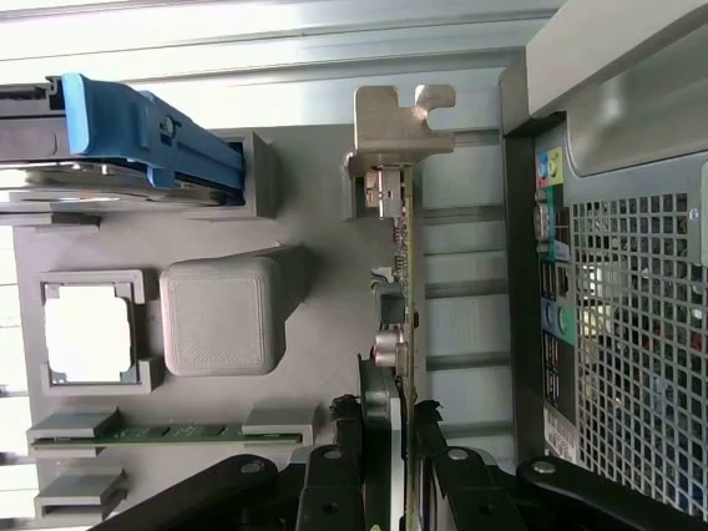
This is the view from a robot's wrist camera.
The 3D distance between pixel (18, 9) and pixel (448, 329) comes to 11.2 in.
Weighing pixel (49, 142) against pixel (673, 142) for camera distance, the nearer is pixel (49, 142).
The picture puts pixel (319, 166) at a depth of 10.1 in.
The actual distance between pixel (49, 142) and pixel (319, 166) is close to 6.2 in.
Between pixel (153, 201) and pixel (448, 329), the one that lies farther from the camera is pixel (448, 329).
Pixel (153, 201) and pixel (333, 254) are 4.0 in apart.
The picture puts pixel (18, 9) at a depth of 10.2 in.
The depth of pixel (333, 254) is 10.2 in.
